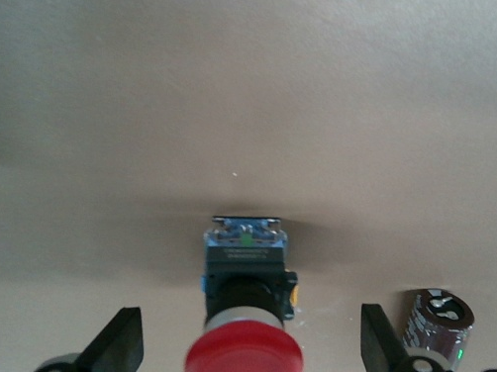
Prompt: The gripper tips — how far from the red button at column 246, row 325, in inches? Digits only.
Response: 1.8

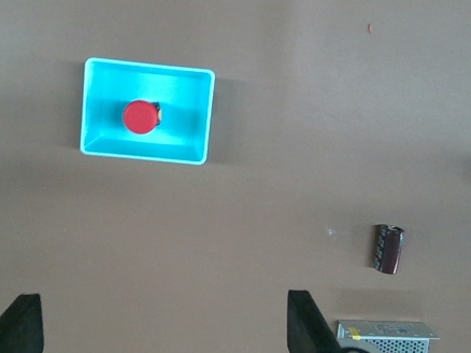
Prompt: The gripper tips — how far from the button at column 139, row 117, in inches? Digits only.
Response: 12.4

